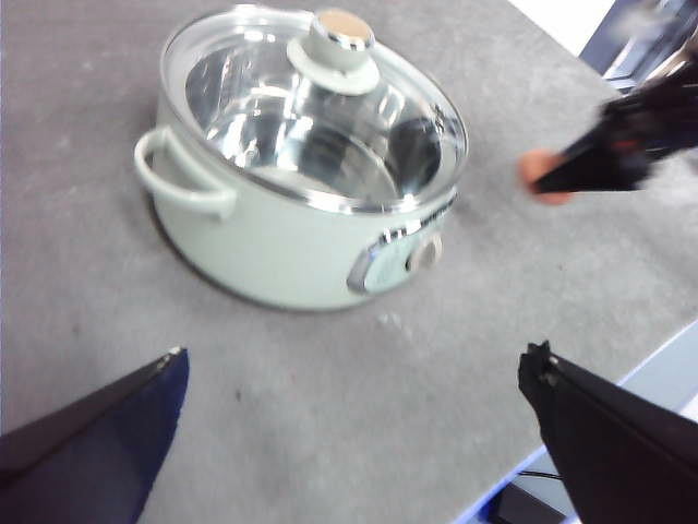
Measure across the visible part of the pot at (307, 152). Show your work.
Real size ≈ 21.9 cm
Opposite edges: (157, 121), (455, 194)
Apparent size = √((455 − 157)² + (194 − 121)²) = 307 px
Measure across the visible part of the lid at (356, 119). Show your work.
Real size ≈ 23.5 cm
Opposite edges: (166, 46), (462, 160)
Apparent size = √((462 − 166)² + (160 − 46)²) = 317 px
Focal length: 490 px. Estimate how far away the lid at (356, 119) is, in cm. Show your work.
Depth = focal length × real size ÷ apparent size = 490 × 23.5 ÷ 317 = 36.3 cm
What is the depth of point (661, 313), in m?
0.573
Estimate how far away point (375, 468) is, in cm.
36.1
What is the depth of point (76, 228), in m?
0.404
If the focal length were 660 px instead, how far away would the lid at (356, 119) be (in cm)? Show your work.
Depth = focal length × real size ÷ apparent size = 660 × 23.5 ÷ 317 = 48.9 cm
